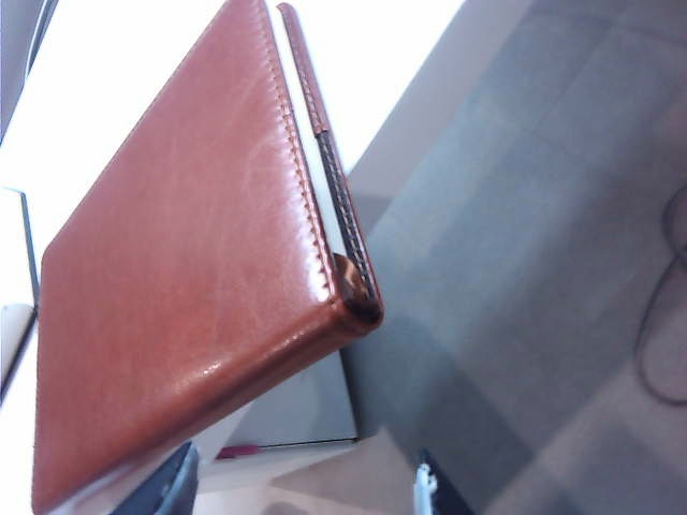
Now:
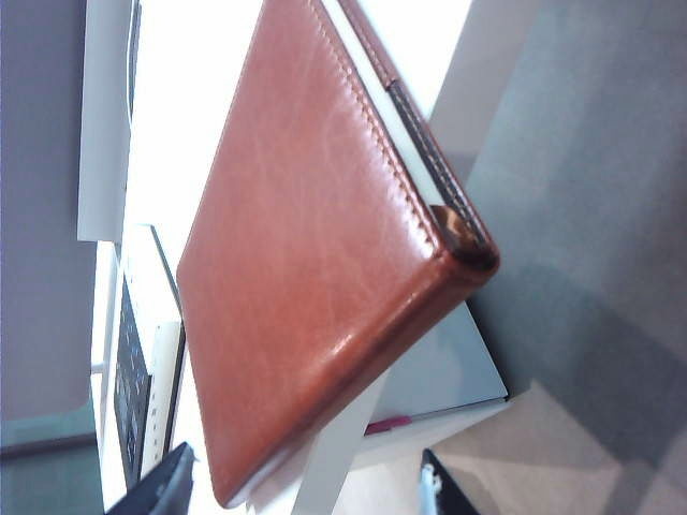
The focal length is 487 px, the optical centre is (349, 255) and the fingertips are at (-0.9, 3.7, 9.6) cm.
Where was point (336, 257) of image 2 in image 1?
[232, 280]
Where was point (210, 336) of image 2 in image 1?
[69, 330]
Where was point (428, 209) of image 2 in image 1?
[332, 257]
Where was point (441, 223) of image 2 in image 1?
[340, 272]
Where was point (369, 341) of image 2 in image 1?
[247, 368]
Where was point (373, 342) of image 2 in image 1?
[250, 370]
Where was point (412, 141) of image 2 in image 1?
[330, 190]
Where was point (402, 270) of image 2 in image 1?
[295, 308]
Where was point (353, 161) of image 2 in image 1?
[271, 194]
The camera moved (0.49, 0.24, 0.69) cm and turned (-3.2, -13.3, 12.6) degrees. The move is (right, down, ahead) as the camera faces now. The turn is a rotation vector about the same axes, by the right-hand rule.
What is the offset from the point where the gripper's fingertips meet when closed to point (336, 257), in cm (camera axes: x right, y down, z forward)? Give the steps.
In image 1: (232, 280)
Lens distortion: small
With the camera's turn undone = (232, 280) rotated by (3.2, 13.3, -12.6) degrees = (352, 265)
Shift in x = 352 − 336 = 16 px
Pixels from centre = 352 − 349 = 3 px
Depth = (focal length × move right − pixels from centre × move ahead) / shift = (487 × 0.49 − 3 × 0.69) / 16 = (238.63 − 2.07) / 16 = 236.56 / 16 = 14.8 cm
Right of the camera = (x − centre x) × depth / focal length = (336 − 349) × 14.8 / 487 = -0.4 cm
Down from the camera = (y − centre y) × depth / focal length = (257 − 255) × 14.8 / 487 = 0.1 cm
From the fingertips = (right, down, depth) − fingertips = (-0.4, 0.1, 14.8) − (-0.9, 3.7, 9.6) = (0.5, -3.6, 5.2) cm
Between the fingers? no
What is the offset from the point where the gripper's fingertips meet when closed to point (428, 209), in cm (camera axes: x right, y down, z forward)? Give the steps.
In image 1: (332, 257)
Lens distortion: small
With the camera's turn undone = (332, 257) rotated by (3.2, 13.3, -12.6) degrees = (443, 221)
Shift in x = 443 − 428 = 15 px
Pixels from centre = 443 − 349 = 94 px
Depth = (focal length × move right − pixels from centre × move ahead) / shift = (487 × 0.49 − 94 × 0.69) / 15 = (238.63 − 64.86) / 15 = 173.77 / 15 = 11.6 cm
Right of the camera = (x − centre x) × depth / focal length = (428 − 349) × 11.6 / 487 = 1.9 cm
Down from the camera = (y − centre y) × depth / focal length = (209 − 255) × 11.6 / 487 = -1.1 cm
From the fingertips = (right, down, depth) − fingertips = (1.9, -1.1, 11.6) − (-0.9, 3.7, 9.6) = (2.8, -4.8, 2.0) cm
Between the fingers? no
